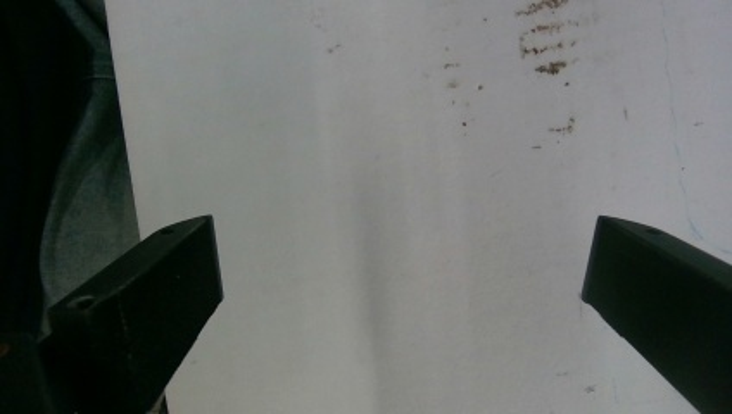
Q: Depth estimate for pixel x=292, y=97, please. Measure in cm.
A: 20 centimetres
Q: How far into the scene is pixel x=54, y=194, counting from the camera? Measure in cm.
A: 28 centimetres
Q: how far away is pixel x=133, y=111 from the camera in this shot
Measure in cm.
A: 20 centimetres
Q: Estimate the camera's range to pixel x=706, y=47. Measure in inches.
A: 8 inches
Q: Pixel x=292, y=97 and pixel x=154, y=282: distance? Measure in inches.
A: 6 inches
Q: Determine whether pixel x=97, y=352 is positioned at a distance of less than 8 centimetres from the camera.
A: Yes
